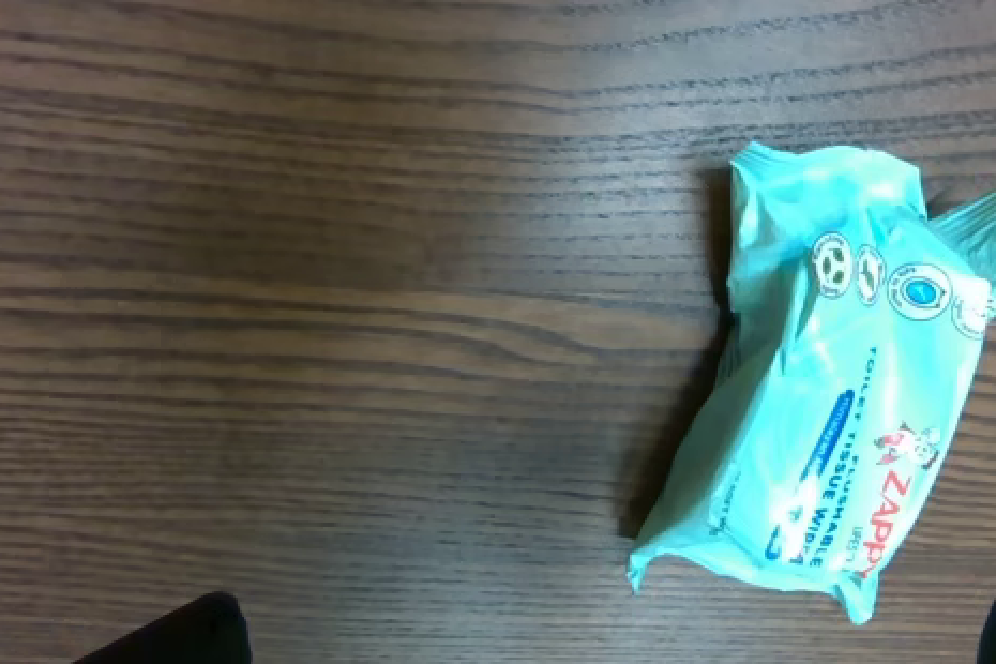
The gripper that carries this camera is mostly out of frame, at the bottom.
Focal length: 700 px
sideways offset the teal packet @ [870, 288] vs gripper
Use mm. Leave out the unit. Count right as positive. 62
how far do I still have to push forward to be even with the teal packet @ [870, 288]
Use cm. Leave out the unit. 8.1
